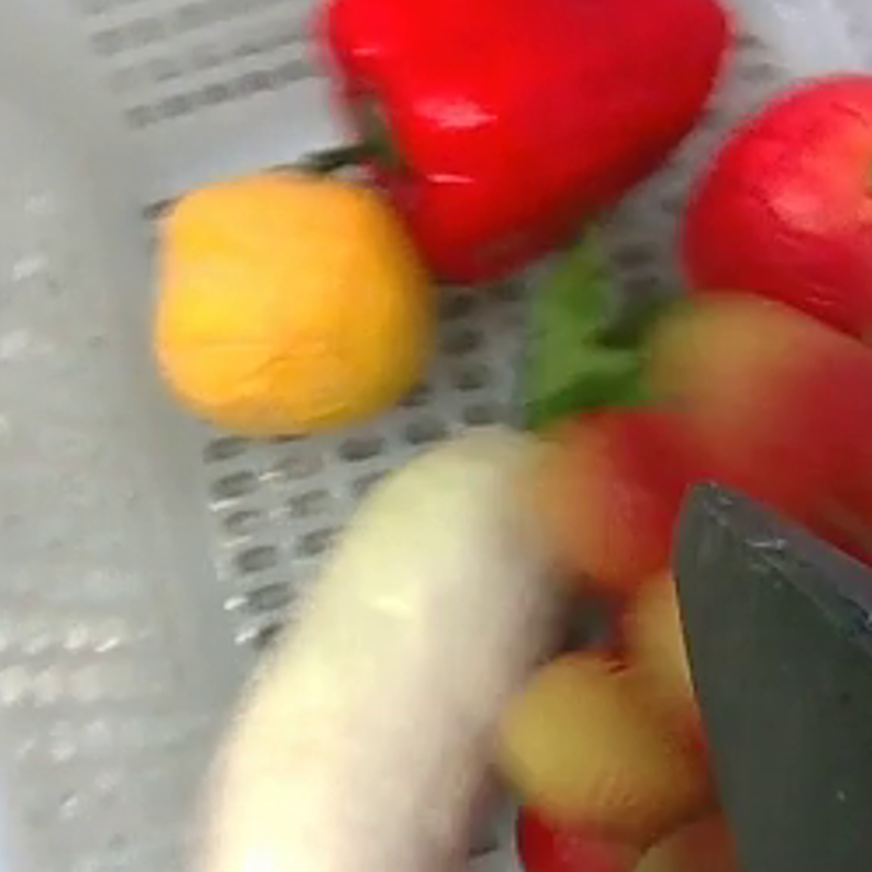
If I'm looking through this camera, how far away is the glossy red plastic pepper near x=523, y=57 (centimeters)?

28.9cm.

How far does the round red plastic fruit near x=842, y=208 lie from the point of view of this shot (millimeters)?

281mm.

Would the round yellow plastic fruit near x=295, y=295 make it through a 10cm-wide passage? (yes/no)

Yes.

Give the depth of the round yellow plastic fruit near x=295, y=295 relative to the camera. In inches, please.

11.4in.

